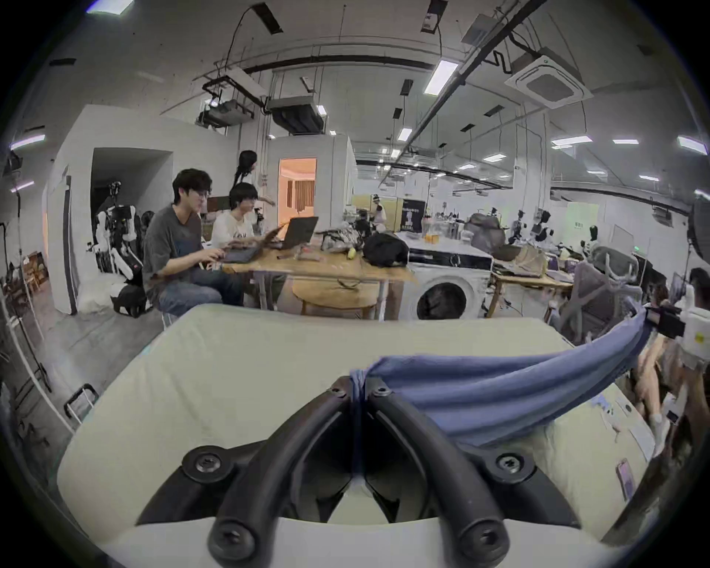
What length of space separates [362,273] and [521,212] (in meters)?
5.261

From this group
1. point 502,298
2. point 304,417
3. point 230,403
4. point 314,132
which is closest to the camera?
point 304,417

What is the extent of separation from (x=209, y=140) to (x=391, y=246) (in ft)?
18.098

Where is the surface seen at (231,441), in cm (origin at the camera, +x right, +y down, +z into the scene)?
(-27.6, 34.9, 32.9)

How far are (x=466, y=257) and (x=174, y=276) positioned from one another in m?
1.817

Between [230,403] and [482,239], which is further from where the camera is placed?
[482,239]

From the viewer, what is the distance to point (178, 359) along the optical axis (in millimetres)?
512

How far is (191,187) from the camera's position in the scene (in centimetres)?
85.9

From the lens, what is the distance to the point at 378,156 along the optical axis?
685.4cm

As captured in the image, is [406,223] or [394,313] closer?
[394,313]

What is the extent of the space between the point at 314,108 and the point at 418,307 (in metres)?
5.074

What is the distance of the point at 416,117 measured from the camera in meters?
5.660

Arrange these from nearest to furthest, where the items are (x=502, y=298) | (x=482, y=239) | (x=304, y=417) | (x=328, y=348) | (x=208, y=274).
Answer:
(x=304, y=417)
(x=328, y=348)
(x=208, y=274)
(x=482, y=239)
(x=502, y=298)

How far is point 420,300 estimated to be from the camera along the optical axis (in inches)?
50.90

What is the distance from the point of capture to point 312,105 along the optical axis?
3.521 m

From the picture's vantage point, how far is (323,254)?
1204mm

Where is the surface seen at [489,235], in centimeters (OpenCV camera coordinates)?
(156.1, -57.1, 209.5)

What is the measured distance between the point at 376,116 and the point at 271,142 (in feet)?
12.639

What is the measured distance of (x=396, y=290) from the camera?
130.4cm

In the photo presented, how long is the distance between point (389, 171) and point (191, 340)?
8138mm

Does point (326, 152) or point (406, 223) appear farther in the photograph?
point (406, 223)

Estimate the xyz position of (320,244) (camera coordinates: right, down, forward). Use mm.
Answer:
(-226, -260, 1348)

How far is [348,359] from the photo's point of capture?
2.194 ft
